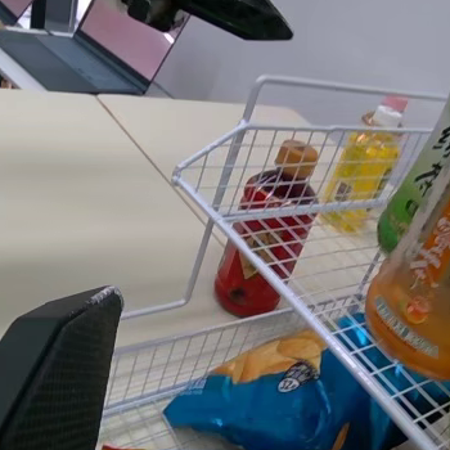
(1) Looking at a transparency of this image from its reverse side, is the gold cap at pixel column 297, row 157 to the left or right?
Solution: left
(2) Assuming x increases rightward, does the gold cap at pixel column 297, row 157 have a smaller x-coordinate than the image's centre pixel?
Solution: no
